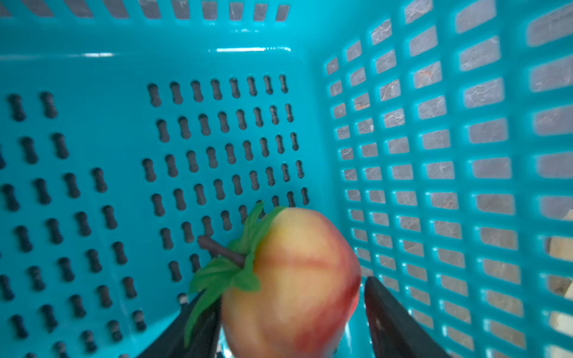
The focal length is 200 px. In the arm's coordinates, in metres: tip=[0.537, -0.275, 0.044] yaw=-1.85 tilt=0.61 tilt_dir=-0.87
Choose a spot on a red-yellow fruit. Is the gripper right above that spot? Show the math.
Red-yellow fruit: pixel (285, 321)
Spot straight below the gripper: (288, 292)
Error right in the image ≈ -0.010 m
Error up in the image ≈ 0.003 m
Image right, in the arm's axes = (cos(yaw), sin(yaw)) = (cos(-1.85), sin(-1.85)) = (-0.276, -0.961)
Image up, in the arm's axes = (-sin(yaw), cos(yaw)) = (0.961, -0.276)
Move = error right * image right + error up * image up = -0.010 * (-0.276, -0.961) + 0.003 * (0.961, -0.276) = (0.006, 0.009) m
Goal = tip + move = (0.537, -0.275) + (0.006, 0.009) = (0.543, -0.266) m
Length of the move = sqrt(0.006^2 + 0.009^2) = 0.011 m
Lined up (within 0.02 m)? 0.011 < 0.02, so yes
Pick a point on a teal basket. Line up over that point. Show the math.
Teal basket: pixel (460, 174)
Spot straight below the gripper: (288, 292)
Error right in the image ≈ 0.042 m
Error up in the image ≈ 0.050 m
Image right, in the arm's axes = (cos(yaw), sin(yaw)) = (cos(-1.85), sin(-1.85)) = (-0.276, -0.961)
Image up, in the arm's axes = (-sin(yaw), cos(yaw)) = (0.961, -0.276)
Move = error right * image right + error up * image up = 0.042 * (-0.276, -0.961) + 0.050 * (0.961, -0.276) = (0.036, -0.054) m
Goal = tip + move = (0.537, -0.275) + (0.036, -0.054) = (0.573, -0.329) m
Length of the move = sqrt(0.036^2 + (-0.054)^2) = 0.065 m
Lined up already (within 0.02 m)? 0.065 >= 0.02, so no
